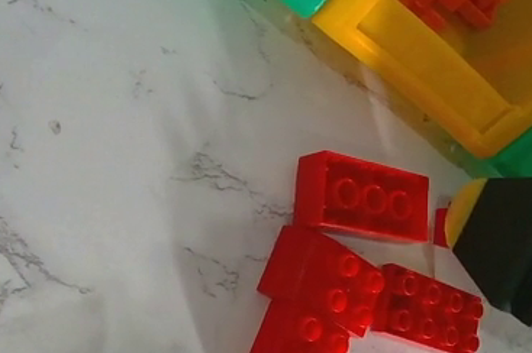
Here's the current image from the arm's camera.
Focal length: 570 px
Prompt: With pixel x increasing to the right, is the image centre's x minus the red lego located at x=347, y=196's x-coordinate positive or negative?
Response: Negative.

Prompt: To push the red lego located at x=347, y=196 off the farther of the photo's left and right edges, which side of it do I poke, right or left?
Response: Right.

